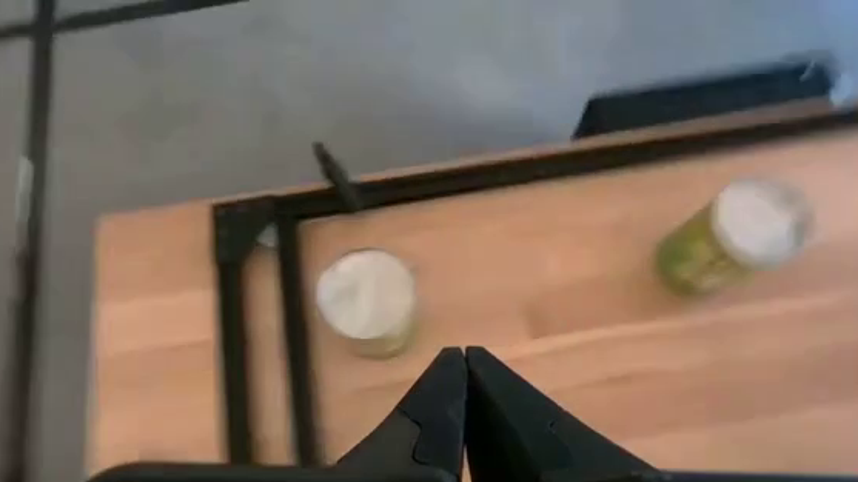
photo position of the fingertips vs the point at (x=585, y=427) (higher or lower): higher
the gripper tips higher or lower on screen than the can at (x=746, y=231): lower
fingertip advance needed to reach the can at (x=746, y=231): 9.6 in
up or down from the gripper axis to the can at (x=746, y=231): down
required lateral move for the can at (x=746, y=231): right
